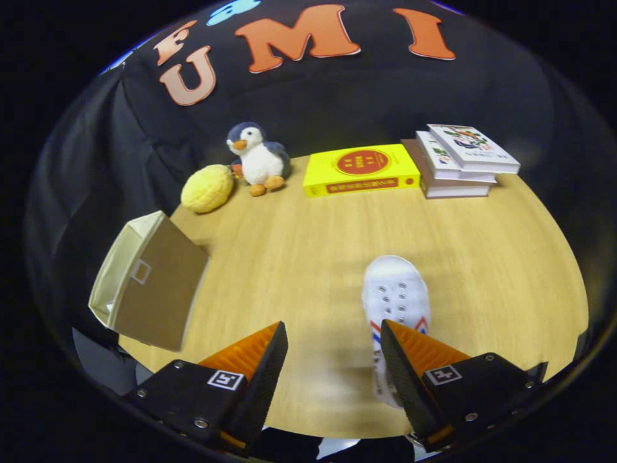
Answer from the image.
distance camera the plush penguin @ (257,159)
51.6 centimetres
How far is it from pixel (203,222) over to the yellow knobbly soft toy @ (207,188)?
11.4 centimetres
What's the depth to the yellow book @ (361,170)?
45.4 centimetres
